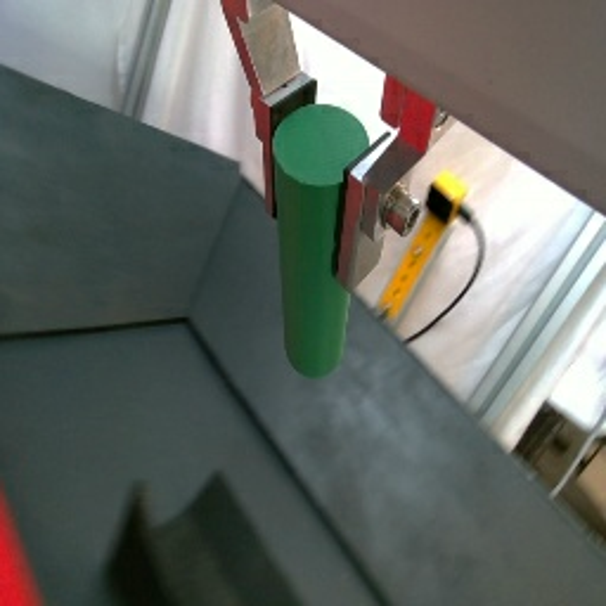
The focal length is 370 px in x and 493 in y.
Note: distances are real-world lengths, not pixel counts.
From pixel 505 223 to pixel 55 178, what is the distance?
58.8 centimetres

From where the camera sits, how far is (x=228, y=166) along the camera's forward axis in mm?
636

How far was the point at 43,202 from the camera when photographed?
39.5cm

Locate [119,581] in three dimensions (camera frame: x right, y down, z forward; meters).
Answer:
(-0.130, 0.152, 0.270)

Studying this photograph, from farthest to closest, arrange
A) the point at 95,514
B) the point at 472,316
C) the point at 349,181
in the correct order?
the point at 472,316, the point at 95,514, the point at 349,181

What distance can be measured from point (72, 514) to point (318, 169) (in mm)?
303

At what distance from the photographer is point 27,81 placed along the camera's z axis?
0.39 metres

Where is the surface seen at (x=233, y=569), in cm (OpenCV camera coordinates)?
(-5.5, 17.3, 32.1)

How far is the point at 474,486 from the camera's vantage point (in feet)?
1.45

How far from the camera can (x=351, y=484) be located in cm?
44.6

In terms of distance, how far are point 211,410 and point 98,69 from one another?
0.80 metres

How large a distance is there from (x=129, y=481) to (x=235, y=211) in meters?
0.38

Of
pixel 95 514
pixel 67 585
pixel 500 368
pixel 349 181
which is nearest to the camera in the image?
pixel 349 181

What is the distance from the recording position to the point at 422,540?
1.375ft

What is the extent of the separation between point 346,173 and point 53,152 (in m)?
0.42

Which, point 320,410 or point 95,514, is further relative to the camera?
point 320,410

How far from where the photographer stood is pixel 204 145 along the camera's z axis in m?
0.85

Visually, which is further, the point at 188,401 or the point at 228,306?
the point at 228,306

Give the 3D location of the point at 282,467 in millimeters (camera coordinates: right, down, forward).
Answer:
(-16, 152, 462)

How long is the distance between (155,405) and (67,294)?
0.442 feet

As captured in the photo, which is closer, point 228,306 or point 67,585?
point 67,585

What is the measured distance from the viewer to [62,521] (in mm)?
287

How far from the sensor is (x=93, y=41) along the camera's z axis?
877 millimetres
